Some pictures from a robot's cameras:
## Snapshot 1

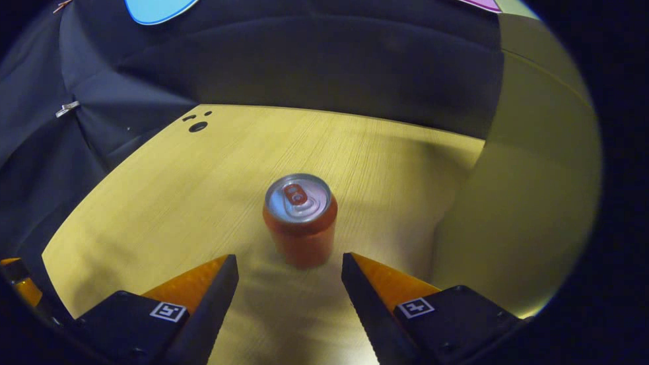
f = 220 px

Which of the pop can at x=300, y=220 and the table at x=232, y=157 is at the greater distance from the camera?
That would be the table.

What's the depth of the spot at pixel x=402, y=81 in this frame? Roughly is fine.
I'd say 328 millimeters.

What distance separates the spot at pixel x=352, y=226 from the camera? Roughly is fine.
Close to 264 millimeters.

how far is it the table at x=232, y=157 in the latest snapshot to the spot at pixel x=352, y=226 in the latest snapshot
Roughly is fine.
approx 262 millimeters

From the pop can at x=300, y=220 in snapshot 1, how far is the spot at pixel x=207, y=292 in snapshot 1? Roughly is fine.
About 82 millimeters.

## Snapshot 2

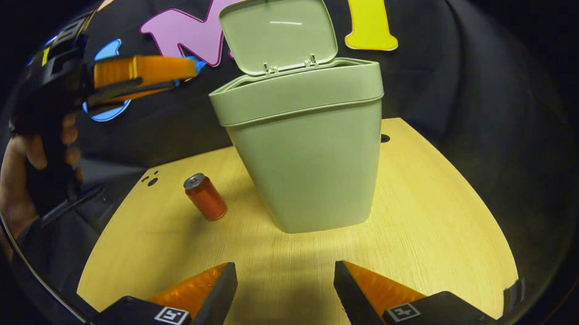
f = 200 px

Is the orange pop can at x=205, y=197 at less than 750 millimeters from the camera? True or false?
true

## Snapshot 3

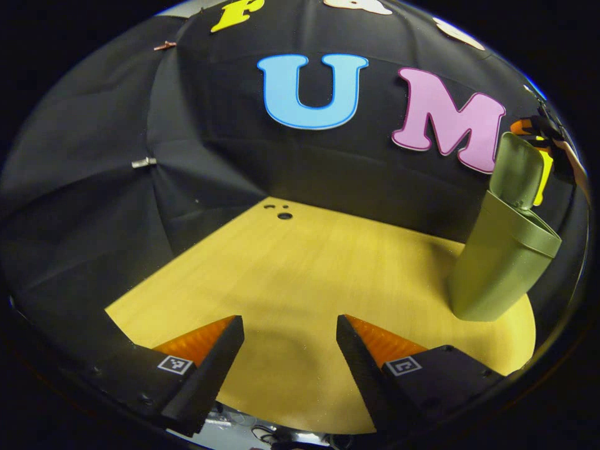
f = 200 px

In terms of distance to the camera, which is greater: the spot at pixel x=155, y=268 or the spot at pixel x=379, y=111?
The spot at pixel x=155, y=268.

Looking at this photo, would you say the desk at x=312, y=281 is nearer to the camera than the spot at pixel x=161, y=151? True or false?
true

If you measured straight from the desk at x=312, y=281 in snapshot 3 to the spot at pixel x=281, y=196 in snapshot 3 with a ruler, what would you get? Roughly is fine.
~462 millimeters

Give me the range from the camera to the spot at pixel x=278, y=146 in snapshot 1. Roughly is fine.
I'd say 389 millimeters.

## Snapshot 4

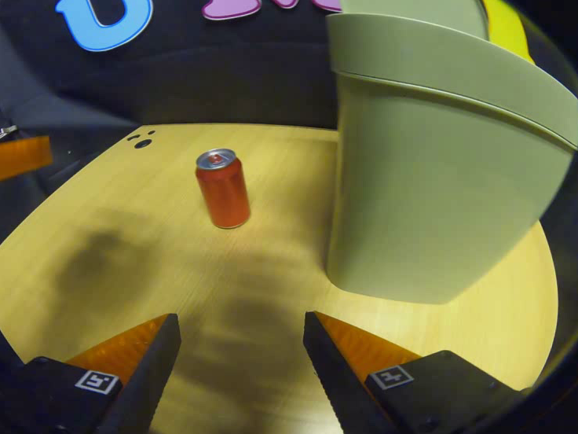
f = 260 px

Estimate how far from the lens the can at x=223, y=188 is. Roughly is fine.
Somewhere near 307 millimeters.

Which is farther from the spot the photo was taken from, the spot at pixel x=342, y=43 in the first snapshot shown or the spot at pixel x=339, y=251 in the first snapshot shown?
The spot at pixel x=342, y=43 in the first snapshot shown lies farther out.

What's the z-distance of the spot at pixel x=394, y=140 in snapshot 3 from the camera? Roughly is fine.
The depth is 497 millimeters.

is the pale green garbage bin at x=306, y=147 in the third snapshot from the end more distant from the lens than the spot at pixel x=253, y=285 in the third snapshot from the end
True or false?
false

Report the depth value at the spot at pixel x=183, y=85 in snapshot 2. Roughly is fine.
Close to 481 millimeters.

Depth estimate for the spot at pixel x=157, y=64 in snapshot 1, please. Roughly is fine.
Around 361 millimeters.

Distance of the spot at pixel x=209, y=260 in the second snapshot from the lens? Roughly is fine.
Around 317 millimeters.

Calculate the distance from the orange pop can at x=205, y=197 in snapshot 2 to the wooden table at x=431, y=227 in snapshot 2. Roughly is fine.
Roughly 434 millimeters in a straight line.

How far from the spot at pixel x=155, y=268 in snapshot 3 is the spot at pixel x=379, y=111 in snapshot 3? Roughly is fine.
1053 millimeters

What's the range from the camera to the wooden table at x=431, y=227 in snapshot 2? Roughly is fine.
Roughly 259 millimeters from the viewpoint.

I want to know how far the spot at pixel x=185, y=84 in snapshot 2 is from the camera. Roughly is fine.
Somewhere near 480 millimeters.

